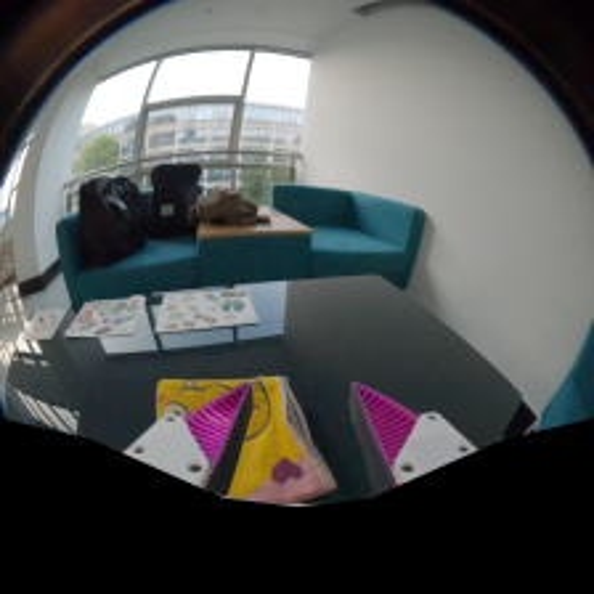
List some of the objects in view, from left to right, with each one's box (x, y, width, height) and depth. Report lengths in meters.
- teal sofa: [56, 212, 146, 98]; 0.777 m
- black backpack: [148, 164, 54, 75]; 1.030 m
- yellow folded towel: [156, 377, 181, 127]; 0.193 m
- white sticker sheet: [156, 289, 101, 45]; 0.447 m
- brown bag: [196, 188, 74, 37]; 0.853 m
- teal sofa: [270, 183, 154, 106]; 1.482 m

